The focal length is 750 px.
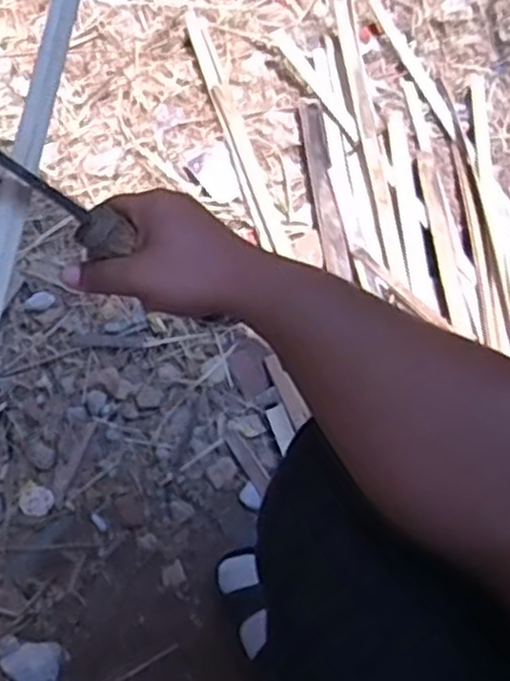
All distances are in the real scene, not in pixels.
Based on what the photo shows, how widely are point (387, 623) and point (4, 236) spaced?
31.9 cm

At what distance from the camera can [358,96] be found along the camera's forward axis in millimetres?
1163

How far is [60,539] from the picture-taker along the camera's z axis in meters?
0.860

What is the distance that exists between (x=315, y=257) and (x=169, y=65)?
43.8 centimetres

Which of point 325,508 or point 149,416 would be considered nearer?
point 325,508

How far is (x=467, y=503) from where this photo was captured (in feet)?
1.279

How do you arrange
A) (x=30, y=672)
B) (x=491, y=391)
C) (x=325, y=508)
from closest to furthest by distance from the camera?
(x=491, y=391) < (x=325, y=508) < (x=30, y=672)

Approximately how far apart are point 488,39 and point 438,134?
0.861ft

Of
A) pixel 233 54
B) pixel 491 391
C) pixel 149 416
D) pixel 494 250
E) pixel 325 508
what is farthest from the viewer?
pixel 233 54

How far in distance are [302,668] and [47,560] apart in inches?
19.20

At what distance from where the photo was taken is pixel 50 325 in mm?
973

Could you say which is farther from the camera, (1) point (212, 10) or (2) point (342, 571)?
(1) point (212, 10)

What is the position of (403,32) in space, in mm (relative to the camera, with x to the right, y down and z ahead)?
(264, -545, 1292)

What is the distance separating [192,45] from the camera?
1194mm

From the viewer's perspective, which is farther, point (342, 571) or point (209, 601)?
point (209, 601)

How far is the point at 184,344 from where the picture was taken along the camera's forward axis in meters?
0.967

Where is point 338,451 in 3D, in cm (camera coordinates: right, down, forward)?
(4.9, 6.4, 43.8)

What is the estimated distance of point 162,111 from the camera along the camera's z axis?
115.5 centimetres

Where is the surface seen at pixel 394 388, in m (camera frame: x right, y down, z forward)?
(0.079, 0.027, 0.426)

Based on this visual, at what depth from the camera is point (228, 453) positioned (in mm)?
911

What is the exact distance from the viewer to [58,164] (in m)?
1.088

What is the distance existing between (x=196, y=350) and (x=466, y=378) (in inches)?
22.97

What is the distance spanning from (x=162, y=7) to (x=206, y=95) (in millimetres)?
238
